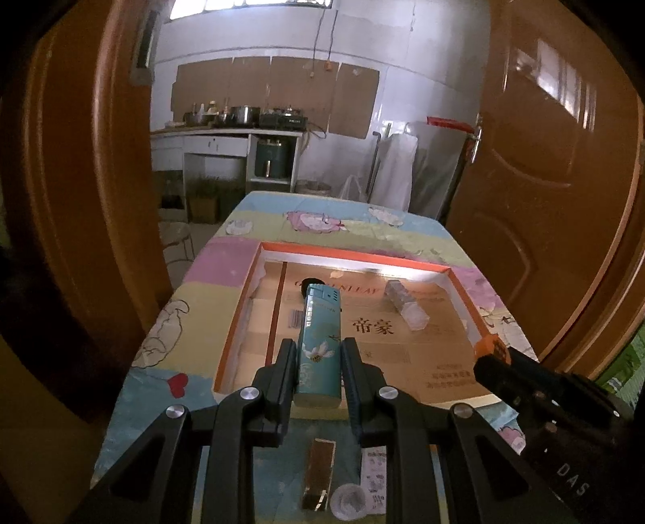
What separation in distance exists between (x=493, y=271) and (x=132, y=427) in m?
0.99

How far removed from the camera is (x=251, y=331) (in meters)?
0.25

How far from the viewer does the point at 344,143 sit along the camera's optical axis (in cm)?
182.9

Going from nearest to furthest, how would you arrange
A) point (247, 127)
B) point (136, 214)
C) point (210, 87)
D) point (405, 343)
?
point (136, 214) < point (405, 343) < point (247, 127) < point (210, 87)

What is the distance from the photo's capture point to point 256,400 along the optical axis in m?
0.08

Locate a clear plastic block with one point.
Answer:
[404,304]

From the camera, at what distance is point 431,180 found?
143.5 cm

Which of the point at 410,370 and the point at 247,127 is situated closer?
the point at 410,370

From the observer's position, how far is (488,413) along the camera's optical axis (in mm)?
196

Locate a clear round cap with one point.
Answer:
(348, 500)

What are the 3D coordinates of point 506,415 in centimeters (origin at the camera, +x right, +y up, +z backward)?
(21.5, -15.4, -19.3)

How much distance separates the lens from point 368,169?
1.94 m

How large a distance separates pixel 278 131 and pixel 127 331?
5.004ft

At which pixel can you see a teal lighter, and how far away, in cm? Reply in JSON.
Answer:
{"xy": [319, 346], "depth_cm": 12.2}

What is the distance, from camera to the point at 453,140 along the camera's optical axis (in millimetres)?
1099

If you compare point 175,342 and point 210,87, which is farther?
point 210,87

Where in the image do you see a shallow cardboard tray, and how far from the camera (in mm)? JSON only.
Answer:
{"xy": [238, 323], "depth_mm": 240}

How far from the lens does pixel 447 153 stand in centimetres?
120.4

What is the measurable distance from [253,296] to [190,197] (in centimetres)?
177.8

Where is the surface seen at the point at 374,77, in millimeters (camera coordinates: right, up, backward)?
(447, 1678, -1490)

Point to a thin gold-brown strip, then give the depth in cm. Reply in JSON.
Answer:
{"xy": [319, 475], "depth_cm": 13.7}

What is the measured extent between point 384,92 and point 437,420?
2264mm

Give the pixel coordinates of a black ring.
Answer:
(311,281)
